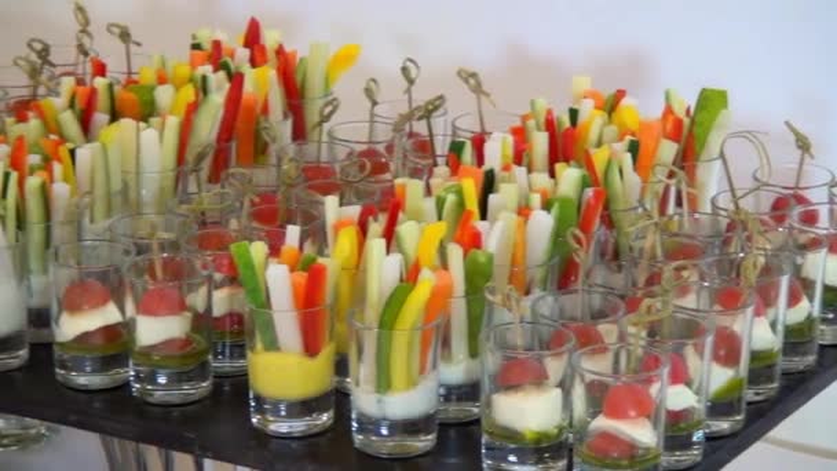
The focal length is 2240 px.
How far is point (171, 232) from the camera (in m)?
1.09
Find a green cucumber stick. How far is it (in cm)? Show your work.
Position in the image: (477, 294)
Edges: (472, 357), (479, 249)
Size in pixels = sqrt((479 - 472)**2 + (357 - 249)**2) = 108 px
Real size ~ 4.8 cm
Distance from the camera = focal length * real size / size in pixels = 2240 * 4.8 / 108 = 99.6 cm
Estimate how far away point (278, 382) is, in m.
0.99
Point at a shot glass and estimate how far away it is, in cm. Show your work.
Position in the image: (806, 287)
Edges: (797, 371), (814, 204)
Size in pixels = sqrt((814 - 797)**2 + (371 - 204)**2) = 168 px
Real size ~ 7.9 cm
Distance from the camera = focal length * real size / size in pixels = 2240 * 7.9 / 168 = 105.3 cm
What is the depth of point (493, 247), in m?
1.00
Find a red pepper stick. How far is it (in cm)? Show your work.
Position in the image: (226, 128)
Edges: (214, 182), (240, 72)
Size in pixels = sqrt((240 - 214)**2 + (182 - 72)**2) = 113 px
Real size ~ 5.9 cm
Distance from the camera = focal length * real size / size in pixels = 2240 * 5.9 / 113 = 117.0 cm
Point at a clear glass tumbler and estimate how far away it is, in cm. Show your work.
Position in the image: (90, 314)
Edges: (90, 241), (91, 389)
Size in pixels = sqrt((91 - 90)**2 + (389 - 241)**2) = 148 px
Real size ~ 6.9 cm
Distance from the camera = focal length * real size / size in pixels = 2240 * 6.9 / 148 = 104.4 cm
